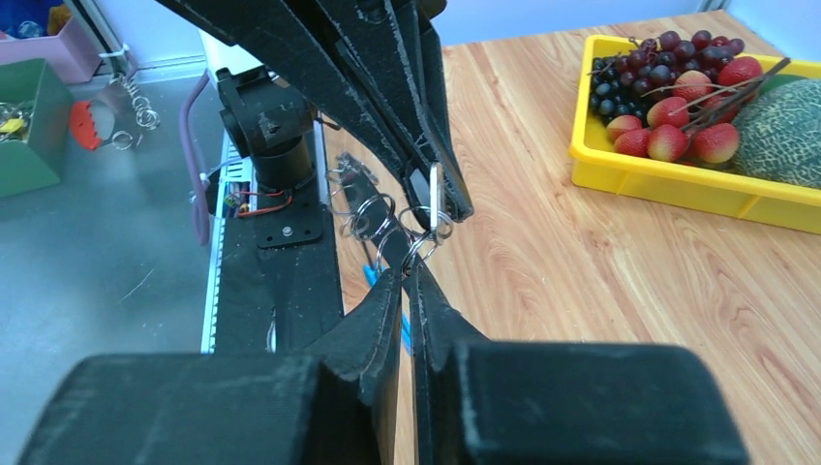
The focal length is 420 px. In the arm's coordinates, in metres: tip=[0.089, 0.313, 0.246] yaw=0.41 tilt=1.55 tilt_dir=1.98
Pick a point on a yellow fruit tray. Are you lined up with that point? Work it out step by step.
Yellow fruit tray: at (728, 194)
Going straight down, the gripper lands at: (404, 432)
Gap right in the picture ≈ 0.331 m
Gap up in the picture ≈ 0.213 m
Picture right, in the arm's axes = (cos(yaw), sin(yaw)) = (cos(0.41), sin(0.41)) = (0.917, 0.399)
Picture up, in the arm's axes = (-sin(yaw), cos(yaw)) = (-0.399, 0.917)
Move = gap right × picture right + gap up × picture up = 0.331 × (0.917, 0.399) + 0.213 × (-0.399, 0.917) = (0.219, 0.327) m
Target = tip + move = (0.089, 0.313) + (0.219, 0.327) = (0.308, 0.640) m
Length of the move = √(0.219² + 0.327²) = 0.394 m
Lined up (within 0.02 m)? 0.394 ≥ 0.02, so no
